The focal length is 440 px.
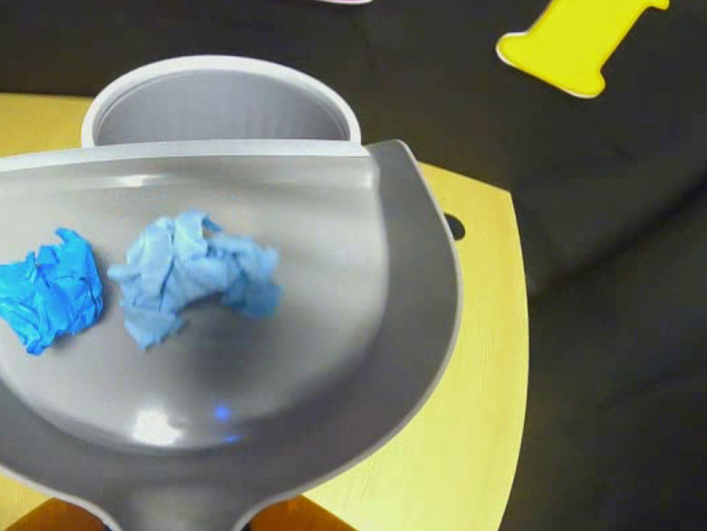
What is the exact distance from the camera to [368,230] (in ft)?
0.59

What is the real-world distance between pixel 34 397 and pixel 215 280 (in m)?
0.08

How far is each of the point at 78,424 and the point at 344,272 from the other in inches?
4.67

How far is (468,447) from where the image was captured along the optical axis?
1.151ft

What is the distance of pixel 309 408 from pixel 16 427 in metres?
0.10

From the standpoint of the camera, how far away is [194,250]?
0.14 metres

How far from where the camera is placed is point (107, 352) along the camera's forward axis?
0.13 meters

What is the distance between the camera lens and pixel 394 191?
180 mm

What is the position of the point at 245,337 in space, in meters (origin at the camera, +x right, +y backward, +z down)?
(-0.038, -0.149, 0.030)

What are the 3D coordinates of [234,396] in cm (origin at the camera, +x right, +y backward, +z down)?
(-3.9, -13.9, 5.2)

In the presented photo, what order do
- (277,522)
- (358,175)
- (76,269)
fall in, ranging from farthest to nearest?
(358,175), (76,269), (277,522)

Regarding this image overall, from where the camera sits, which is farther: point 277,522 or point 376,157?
point 376,157

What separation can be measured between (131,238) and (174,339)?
1.89 inches

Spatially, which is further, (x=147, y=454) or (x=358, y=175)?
(x=358, y=175)

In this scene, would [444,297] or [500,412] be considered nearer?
[444,297]

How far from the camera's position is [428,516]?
1.012 feet

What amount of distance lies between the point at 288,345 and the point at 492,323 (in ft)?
1.08

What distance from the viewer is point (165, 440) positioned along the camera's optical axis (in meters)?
0.12

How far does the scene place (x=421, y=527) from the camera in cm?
30.2

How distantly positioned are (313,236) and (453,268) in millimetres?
59

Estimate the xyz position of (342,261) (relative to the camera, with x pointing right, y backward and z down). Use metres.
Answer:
(-0.004, -0.171, -0.002)

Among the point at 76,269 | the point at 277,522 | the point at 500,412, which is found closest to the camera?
the point at 277,522

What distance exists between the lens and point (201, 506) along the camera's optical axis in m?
0.09
